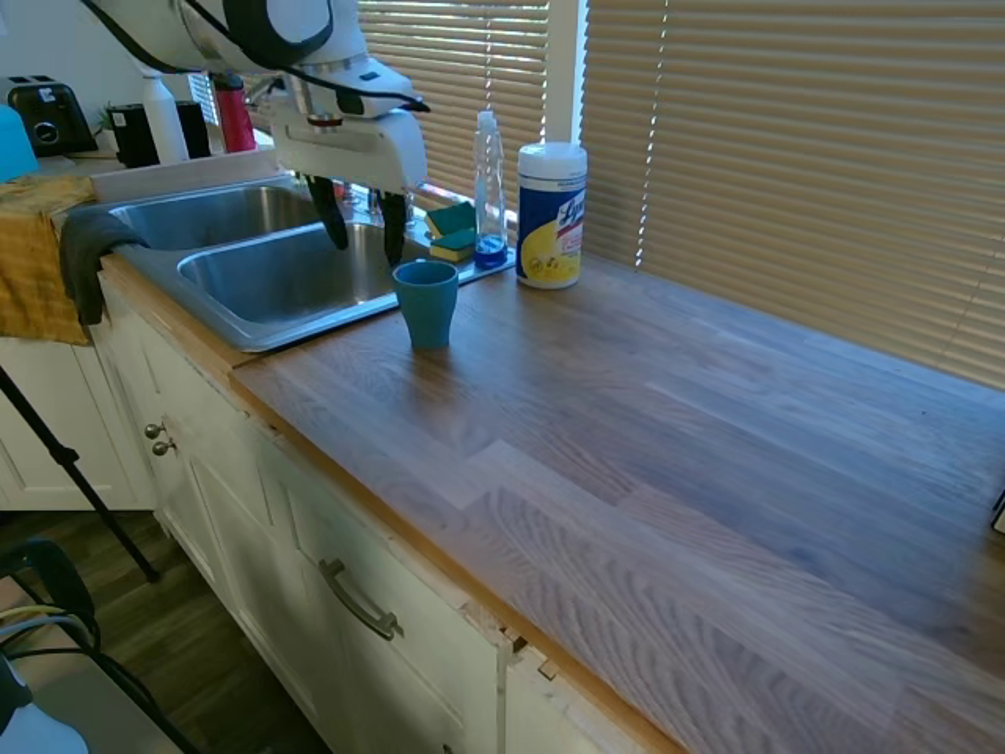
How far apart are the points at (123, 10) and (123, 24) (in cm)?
1.3
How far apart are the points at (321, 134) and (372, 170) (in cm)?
7.5
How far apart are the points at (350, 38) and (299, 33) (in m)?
0.085
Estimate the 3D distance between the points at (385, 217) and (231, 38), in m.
0.227
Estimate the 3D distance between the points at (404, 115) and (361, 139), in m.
0.052
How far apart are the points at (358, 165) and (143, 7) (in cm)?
21.4
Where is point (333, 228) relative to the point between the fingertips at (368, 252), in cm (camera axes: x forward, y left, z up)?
-0.4, 4.0, 2.7
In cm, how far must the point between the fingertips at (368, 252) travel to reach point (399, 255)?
4.9
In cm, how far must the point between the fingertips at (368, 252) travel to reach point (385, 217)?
7.9
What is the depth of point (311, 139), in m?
0.660
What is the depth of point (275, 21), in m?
0.486
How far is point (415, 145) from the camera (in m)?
0.612
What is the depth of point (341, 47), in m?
0.574
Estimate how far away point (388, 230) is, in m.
0.681
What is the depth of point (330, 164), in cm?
66.4
